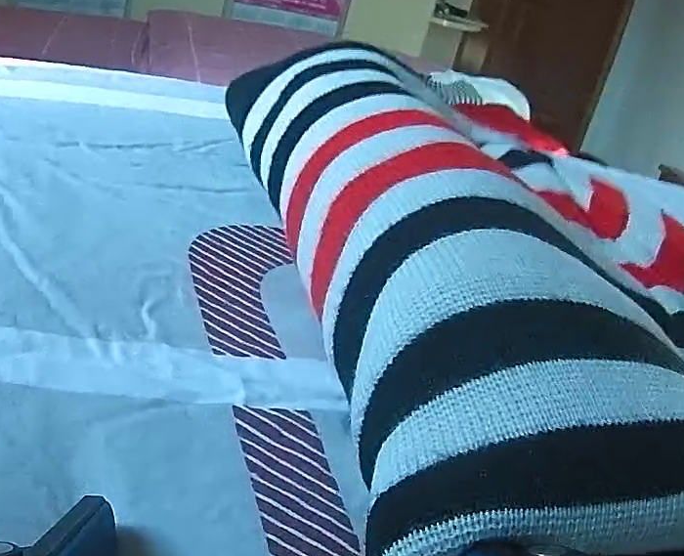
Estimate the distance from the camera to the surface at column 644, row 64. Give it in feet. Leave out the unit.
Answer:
11.1
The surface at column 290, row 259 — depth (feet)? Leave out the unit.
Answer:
0.9
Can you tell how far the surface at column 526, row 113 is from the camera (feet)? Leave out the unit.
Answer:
5.3
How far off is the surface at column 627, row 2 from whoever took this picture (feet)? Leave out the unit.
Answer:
11.1
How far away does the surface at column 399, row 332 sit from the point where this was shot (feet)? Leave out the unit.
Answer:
0.5
